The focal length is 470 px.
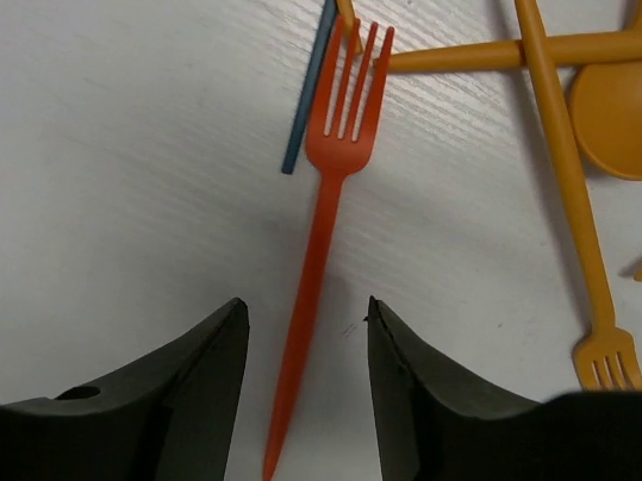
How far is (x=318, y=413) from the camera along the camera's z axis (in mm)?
185

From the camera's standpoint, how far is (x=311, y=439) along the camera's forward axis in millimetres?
188

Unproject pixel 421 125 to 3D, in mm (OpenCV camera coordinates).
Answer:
(34, -39, 158)

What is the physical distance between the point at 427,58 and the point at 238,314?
9.8cm

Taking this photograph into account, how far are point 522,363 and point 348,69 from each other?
12.8cm

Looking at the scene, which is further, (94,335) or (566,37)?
(94,335)

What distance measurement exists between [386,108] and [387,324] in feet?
0.252

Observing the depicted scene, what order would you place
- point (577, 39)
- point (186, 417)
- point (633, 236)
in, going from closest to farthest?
point (186, 417), point (577, 39), point (633, 236)

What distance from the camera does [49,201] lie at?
0.164m

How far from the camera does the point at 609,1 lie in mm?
149

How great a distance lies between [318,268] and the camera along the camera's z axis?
0.555 feet

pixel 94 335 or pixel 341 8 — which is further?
pixel 94 335

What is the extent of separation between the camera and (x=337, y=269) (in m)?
0.170

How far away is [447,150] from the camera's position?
16.0cm

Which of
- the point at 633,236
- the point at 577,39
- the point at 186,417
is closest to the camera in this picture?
the point at 186,417

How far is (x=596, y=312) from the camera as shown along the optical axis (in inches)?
6.58

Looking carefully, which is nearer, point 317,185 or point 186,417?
point 186,417

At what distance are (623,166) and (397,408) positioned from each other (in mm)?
118

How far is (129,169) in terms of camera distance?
162mm

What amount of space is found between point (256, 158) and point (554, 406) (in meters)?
0.138

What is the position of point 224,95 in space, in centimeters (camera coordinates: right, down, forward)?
(-3.2, -4.8, 15.6)

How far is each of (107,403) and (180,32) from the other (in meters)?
0.124

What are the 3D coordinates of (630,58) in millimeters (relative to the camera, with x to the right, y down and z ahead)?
(98, -57, 147)
